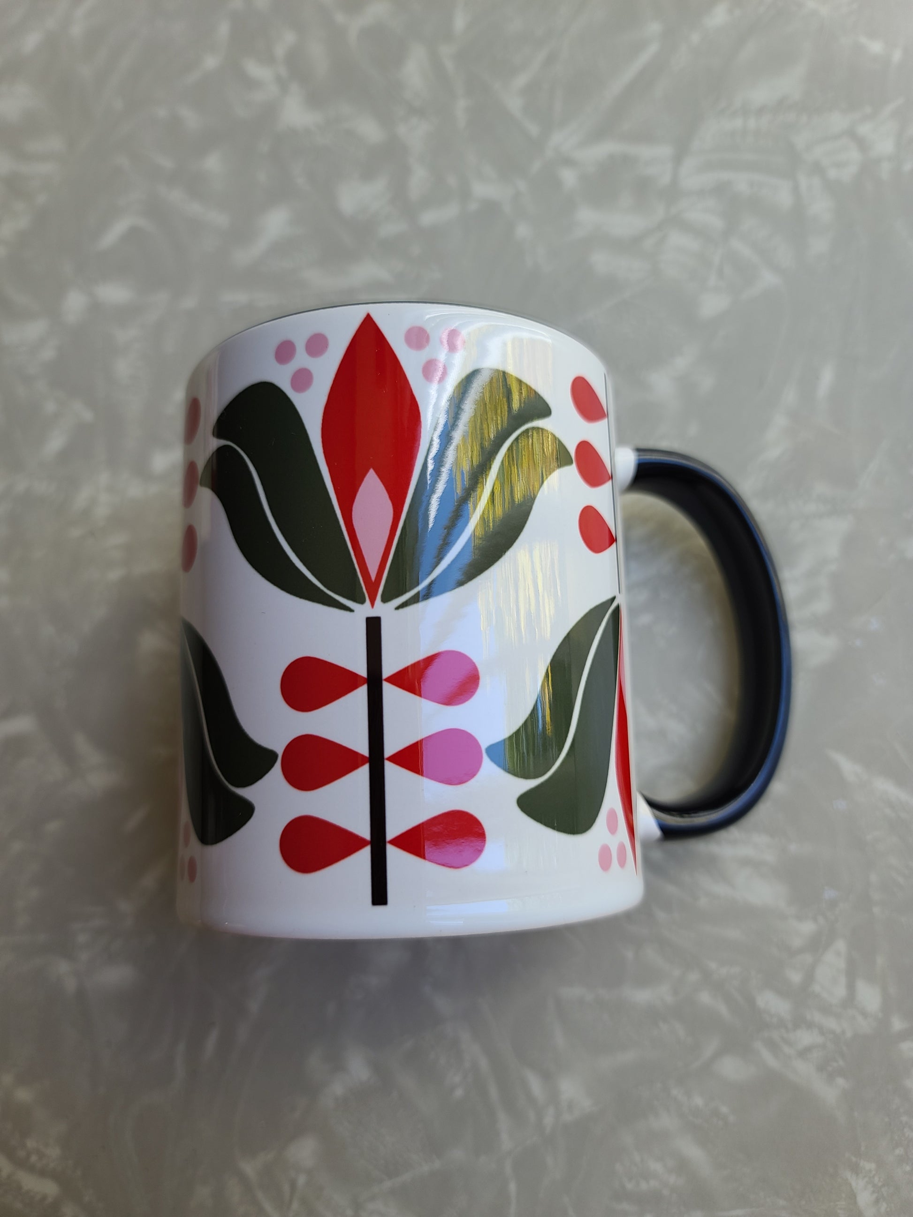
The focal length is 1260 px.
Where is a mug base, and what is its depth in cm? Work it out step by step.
Location: (419, 923)
Endpoints: (185, 923), (642, 897)
Size in the image = sqrt((642 - 185)^2 + (923 - 897)^2) = 458 px
Real size ≈ 7.3 cm
Depth = focal length * real size / size in the image = 1260 * 7.3 / 458 = 20.1 cm
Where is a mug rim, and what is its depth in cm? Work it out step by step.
Location: (407, 303)
Endpoints: (209, 347), (597, 351)
Size in the image = sqrt((597 - 209)^2 + (351 - 347)^2) = 388 px
Real size ≈ 6.9 cm
Depth = focal length * real size / size in the image = 1260 * 6.9 / 388 = 22.4 cm
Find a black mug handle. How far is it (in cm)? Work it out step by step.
Location: (751, 638)
Endpoints: (707, 466), (748, 809)
Size in the image = sqrt((748 - 707)^2 + (809 - 466)^2) = 345 px
Real size ≈ 7.0 cm
Depth = focal length * real size / size in the image = 1260 * 7.0 / 345 = 25.6 cm
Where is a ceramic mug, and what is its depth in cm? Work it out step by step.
Location: (431, 629)
Endpoints: (402, 303), (451, 931)
Size in the image = sqrt((451 - 402)^2 + (931 - 303)^2) = 630 px
Real size ≈ 10.5 cm
Depth = focal length * real size / size in the image = 1260 * 10.5 / 630 = 21.0 cm
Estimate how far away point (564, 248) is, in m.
0.289
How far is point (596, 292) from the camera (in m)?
0.288
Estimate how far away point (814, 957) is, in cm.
26.1
